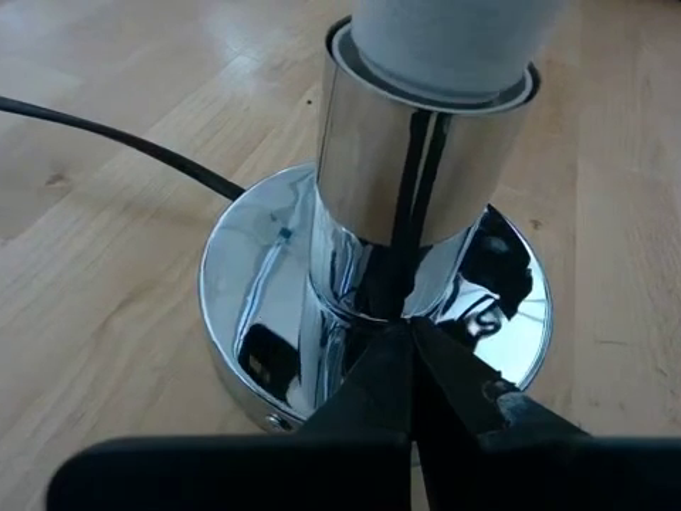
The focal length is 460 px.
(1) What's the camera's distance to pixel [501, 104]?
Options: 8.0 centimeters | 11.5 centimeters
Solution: 8.0 centimeters
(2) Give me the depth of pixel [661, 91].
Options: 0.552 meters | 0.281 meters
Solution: 0.281 meters
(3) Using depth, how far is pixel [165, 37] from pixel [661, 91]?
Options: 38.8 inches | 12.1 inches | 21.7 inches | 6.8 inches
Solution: 12.1 inches
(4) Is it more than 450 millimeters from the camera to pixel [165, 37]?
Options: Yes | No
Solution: No
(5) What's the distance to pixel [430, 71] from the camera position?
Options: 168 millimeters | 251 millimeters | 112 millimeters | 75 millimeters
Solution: 75 millimeters
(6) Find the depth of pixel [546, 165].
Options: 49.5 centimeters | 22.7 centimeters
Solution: 22.7 centimeters
